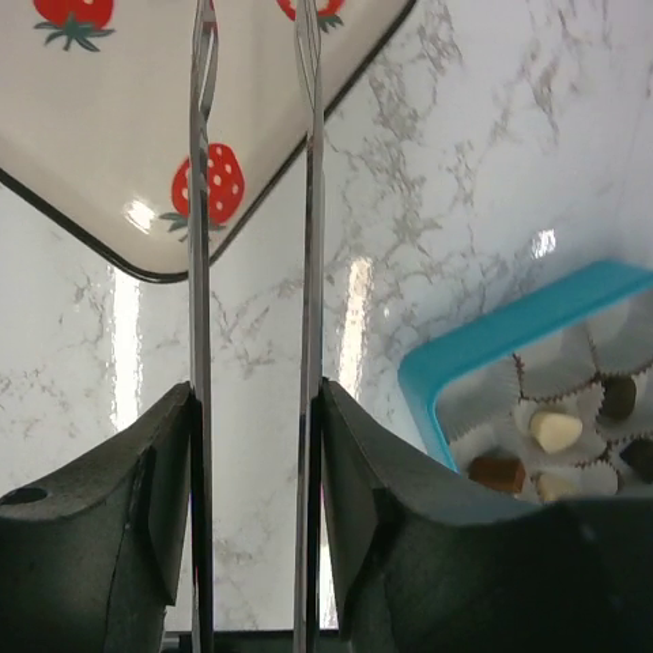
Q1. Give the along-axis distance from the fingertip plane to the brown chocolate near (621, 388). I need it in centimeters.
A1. 13.1

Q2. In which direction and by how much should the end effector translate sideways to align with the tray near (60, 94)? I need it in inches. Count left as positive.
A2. 4.6

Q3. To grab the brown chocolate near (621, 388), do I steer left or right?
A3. right

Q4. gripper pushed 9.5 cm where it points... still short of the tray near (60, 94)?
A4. yes

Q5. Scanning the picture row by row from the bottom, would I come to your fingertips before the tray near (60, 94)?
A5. yes

